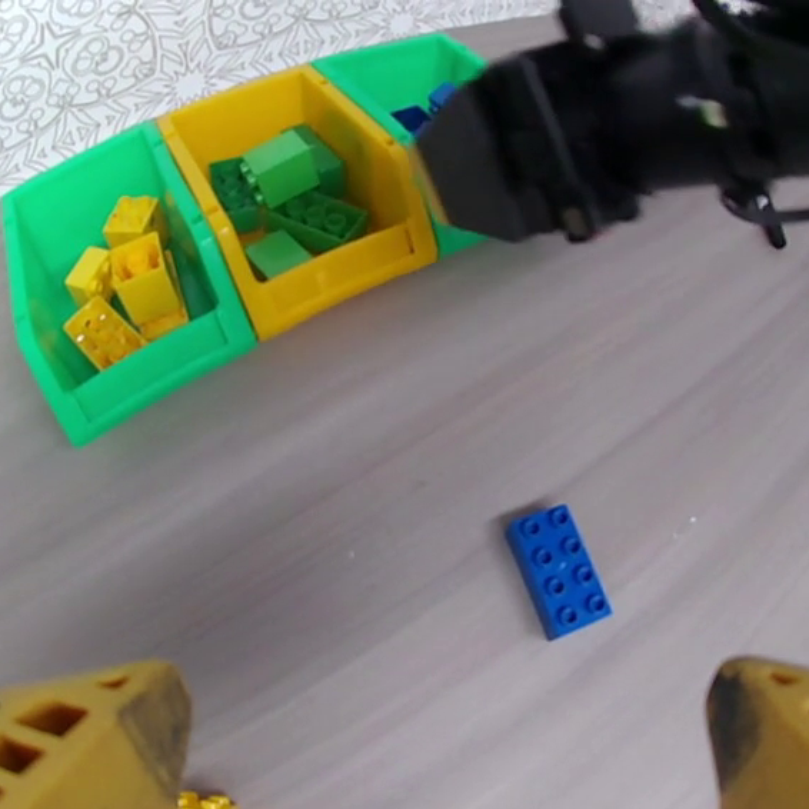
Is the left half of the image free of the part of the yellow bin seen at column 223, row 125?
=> No
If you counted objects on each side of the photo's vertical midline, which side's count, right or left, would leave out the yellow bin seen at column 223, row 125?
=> Right
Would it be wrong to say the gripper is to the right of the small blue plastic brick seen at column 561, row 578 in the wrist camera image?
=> Yes
